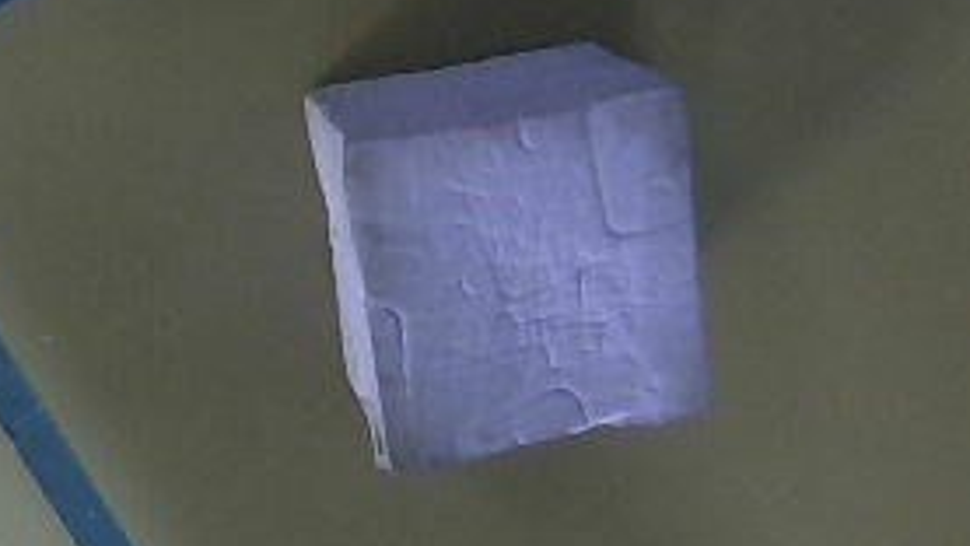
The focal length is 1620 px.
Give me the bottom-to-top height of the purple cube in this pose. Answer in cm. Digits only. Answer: 6.2
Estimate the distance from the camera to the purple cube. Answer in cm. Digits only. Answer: 27.4
